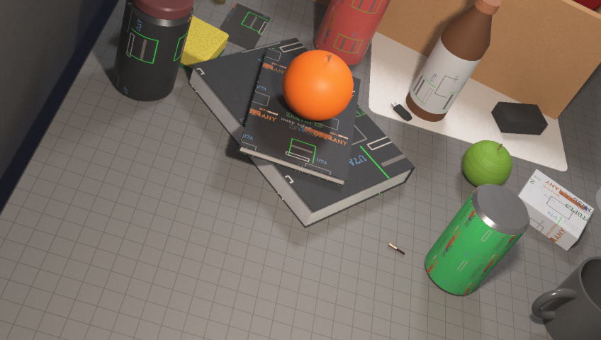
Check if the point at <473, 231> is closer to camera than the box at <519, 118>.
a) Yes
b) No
a)

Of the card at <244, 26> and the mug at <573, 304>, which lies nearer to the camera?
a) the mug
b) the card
a)

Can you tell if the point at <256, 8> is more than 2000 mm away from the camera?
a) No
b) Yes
a)

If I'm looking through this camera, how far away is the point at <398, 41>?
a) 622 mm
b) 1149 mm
b)

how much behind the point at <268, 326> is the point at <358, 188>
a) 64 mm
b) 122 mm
b)

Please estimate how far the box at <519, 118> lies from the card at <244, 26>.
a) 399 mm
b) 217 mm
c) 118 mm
a)

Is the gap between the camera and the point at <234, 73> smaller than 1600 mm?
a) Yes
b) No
a)

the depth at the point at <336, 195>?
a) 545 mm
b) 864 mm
b)

